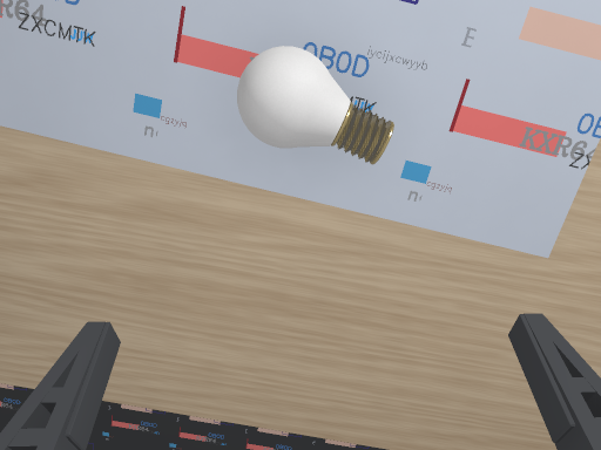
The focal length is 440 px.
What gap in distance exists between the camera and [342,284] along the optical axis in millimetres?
288

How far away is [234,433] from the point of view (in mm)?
1462

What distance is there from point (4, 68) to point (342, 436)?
32.9 centimetres

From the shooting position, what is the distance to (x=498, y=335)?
29.5 centimetres

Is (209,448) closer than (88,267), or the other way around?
(88,267)

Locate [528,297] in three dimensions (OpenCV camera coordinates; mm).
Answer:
(150, 48, 286)

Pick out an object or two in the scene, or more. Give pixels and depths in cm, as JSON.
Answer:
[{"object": "bulb", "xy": [305, 106], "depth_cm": 20.8}]

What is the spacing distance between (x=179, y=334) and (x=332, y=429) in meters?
0.133

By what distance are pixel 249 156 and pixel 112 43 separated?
10.0cm

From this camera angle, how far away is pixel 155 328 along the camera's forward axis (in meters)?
0.302

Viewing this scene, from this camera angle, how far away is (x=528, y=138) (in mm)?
256

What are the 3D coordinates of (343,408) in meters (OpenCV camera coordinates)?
(0.031, 0.133, 0.315)

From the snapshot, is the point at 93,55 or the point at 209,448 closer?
the point at 93,55

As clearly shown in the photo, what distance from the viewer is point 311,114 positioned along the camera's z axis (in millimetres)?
211

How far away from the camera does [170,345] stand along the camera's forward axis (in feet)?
1.001

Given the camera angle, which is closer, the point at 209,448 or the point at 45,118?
the point at 45,118

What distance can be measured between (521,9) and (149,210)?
9.67 inches

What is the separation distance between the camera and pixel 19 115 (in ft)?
0.860
